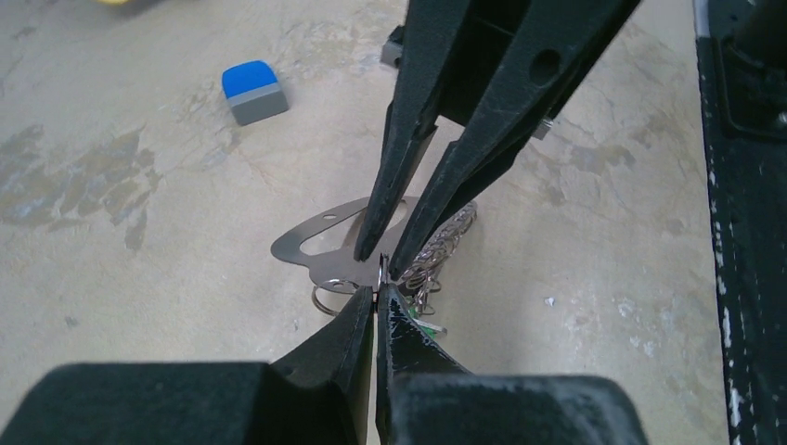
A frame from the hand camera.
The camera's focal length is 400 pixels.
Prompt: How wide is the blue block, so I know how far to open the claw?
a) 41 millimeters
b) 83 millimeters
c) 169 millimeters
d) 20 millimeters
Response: a)

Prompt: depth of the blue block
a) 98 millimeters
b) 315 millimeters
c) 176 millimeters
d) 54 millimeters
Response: b)

